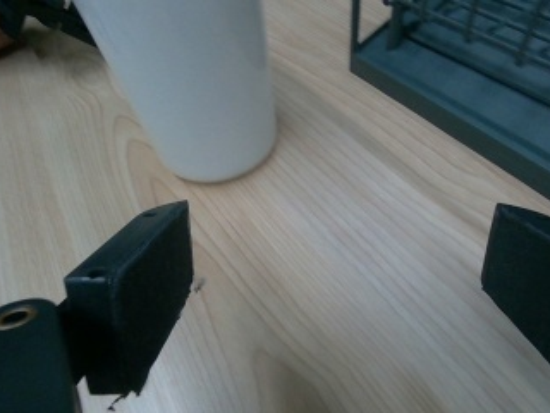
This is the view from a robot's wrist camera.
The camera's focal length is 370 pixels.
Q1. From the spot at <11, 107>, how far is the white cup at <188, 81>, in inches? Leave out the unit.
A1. 7.4

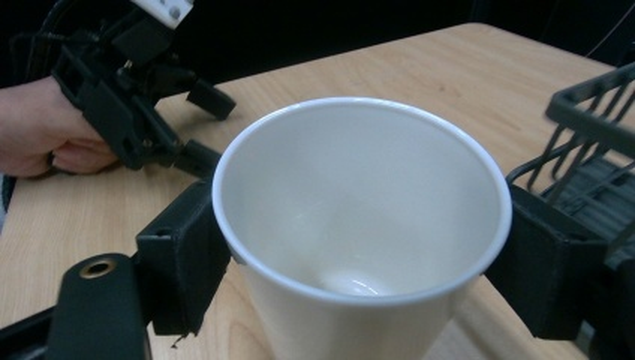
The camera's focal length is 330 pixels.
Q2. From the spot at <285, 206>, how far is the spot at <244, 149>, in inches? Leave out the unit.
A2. 1.3

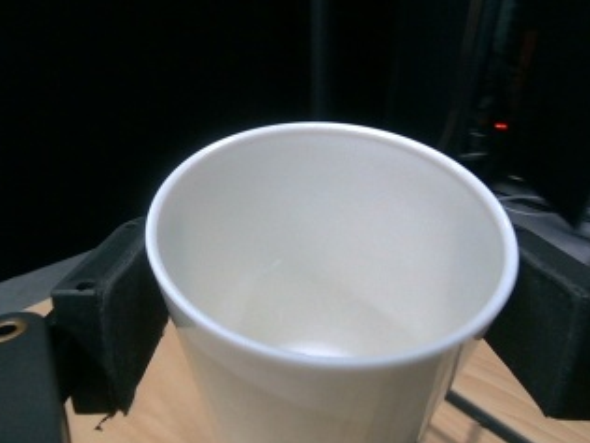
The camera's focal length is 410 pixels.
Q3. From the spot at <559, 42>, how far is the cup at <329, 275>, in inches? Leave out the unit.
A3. 74.3

